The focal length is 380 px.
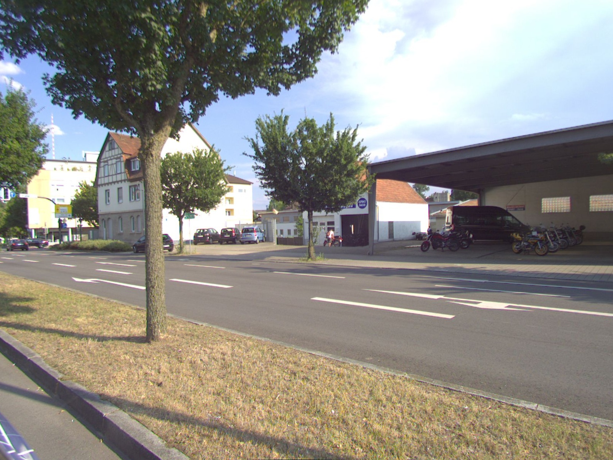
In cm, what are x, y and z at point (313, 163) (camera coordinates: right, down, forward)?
(36, -313, 1840)

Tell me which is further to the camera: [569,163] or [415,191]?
[415,191]

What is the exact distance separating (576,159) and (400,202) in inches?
616

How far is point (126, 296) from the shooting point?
29.4 ft

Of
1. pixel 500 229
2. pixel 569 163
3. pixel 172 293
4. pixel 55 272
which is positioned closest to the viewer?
pixel 172 293

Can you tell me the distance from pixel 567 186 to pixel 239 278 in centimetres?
3048

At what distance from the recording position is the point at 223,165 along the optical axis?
26308 mm

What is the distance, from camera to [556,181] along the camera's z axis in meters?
32.0

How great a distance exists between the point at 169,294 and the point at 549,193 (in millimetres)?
33383

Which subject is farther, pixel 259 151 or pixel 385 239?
pixel 385 239

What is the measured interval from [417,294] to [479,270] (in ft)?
20.3

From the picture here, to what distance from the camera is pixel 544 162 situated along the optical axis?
887 inches

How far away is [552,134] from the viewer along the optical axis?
51.0 feet

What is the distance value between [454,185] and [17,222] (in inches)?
3313

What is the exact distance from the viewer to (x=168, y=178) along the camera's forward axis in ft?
84.9

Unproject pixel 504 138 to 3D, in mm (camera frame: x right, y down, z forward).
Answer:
(8384, -3756, 16427)

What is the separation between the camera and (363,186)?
17952mm

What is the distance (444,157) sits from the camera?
18251mm

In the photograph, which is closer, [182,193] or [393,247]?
[393,247]

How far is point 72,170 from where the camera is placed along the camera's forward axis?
222ft

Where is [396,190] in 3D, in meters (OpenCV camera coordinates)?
(8.91, -3.81, 38.10)

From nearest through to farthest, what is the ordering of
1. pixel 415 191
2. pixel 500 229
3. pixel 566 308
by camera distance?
1. pixel 566 308
2. pixel 500 229
3. pixel 415 191

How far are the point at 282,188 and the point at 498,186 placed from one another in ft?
67.2
